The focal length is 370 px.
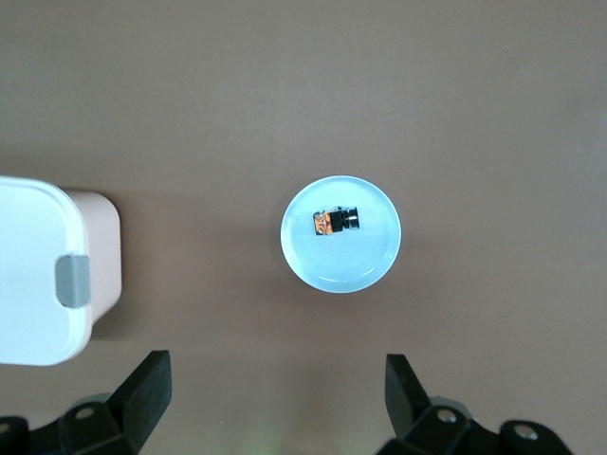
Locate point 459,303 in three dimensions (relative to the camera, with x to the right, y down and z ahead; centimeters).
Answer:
(25.2, 12.3, 59.9)

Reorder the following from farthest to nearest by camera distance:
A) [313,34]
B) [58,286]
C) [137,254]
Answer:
[137,254]
[313,34]
[58,286]

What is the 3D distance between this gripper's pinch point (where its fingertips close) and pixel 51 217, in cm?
40.2

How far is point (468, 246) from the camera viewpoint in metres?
0.583

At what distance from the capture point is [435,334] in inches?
23.96

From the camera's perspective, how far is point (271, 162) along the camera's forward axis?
57.1 centimetres

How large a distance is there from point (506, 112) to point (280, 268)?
42.3 cm

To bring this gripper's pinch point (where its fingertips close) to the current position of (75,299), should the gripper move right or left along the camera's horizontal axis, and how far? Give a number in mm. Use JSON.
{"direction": "left", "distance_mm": 273}

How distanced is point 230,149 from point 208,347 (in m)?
0.335

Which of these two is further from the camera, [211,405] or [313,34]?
[211,405]

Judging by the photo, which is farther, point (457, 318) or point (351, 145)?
point (457, 318)

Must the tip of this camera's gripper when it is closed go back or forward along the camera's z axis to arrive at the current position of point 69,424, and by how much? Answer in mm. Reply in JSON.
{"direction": "back", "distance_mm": 63}

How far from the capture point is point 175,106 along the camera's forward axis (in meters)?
0.561

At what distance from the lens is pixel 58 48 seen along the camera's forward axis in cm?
55.2

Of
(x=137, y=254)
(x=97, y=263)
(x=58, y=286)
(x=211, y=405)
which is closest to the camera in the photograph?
(x=58, y=286)

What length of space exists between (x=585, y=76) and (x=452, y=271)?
346 millimetres

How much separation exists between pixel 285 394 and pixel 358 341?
6.25 inches

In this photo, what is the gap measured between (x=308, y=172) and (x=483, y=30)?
32.7 centimetres

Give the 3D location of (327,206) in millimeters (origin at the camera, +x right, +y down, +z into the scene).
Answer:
(34, -35, 571)

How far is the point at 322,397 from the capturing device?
0.634 m

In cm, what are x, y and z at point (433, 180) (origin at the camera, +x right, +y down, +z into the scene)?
(19.8, -7.5, 56.7)

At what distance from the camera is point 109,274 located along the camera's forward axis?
0.544 meters

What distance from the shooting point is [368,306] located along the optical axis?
0.605 m

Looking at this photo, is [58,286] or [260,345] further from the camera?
[260,345]

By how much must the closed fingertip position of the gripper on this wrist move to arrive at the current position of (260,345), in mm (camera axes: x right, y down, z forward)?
(-66, 138, 458)

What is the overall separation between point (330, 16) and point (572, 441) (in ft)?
2.652

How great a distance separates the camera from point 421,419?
10.6 centimetres
